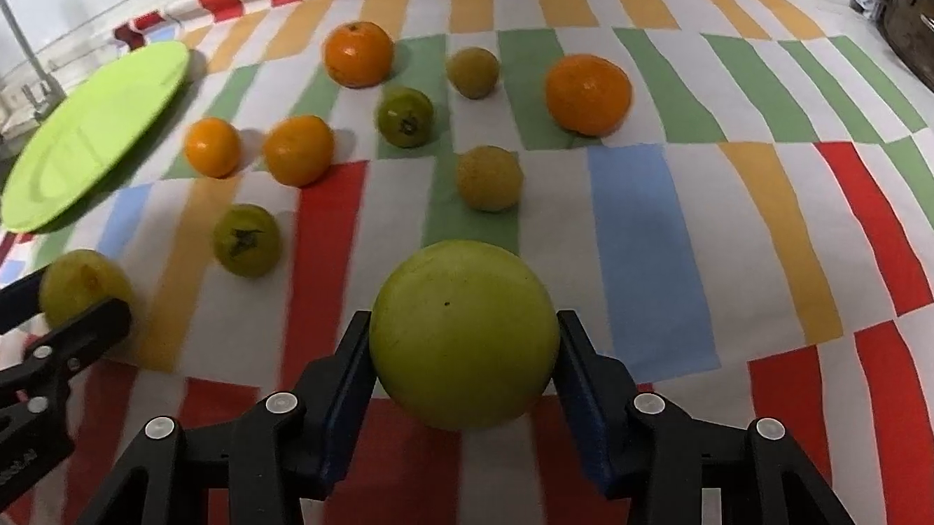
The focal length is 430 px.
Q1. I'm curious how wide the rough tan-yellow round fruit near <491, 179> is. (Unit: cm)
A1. Approx. 2.6 centimeters.

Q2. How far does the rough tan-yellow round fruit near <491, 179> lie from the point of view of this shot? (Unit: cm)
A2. Approx. 16.5 centimeters.

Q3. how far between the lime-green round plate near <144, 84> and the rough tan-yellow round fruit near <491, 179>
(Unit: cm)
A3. Approx. 32.7 centimeters.

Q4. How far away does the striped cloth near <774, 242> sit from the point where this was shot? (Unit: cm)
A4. Approx. 15.0 centimeters.

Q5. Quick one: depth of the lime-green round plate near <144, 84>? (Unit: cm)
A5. Approx. 28.9 centimeters.

